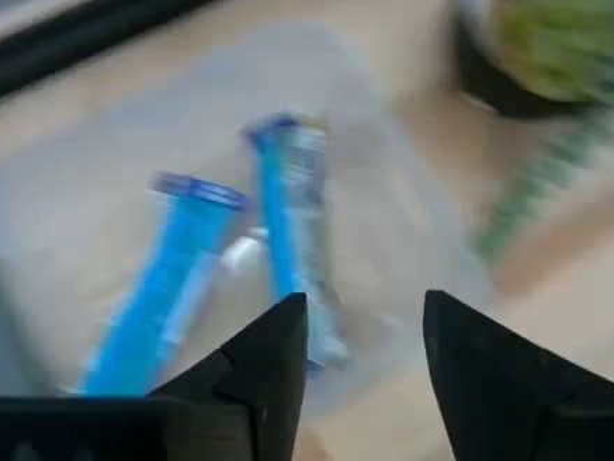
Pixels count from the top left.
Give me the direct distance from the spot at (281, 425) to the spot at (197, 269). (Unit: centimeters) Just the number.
16.0
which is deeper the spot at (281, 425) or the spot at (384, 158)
spot at (384, 158)
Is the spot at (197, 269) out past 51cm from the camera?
no
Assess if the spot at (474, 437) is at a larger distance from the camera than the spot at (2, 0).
no
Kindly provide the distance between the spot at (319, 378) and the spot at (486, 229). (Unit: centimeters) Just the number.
11.9
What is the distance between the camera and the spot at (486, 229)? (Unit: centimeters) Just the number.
24.0
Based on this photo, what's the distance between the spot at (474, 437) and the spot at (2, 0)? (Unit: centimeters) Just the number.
30.8
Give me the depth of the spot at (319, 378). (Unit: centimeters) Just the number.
23.4
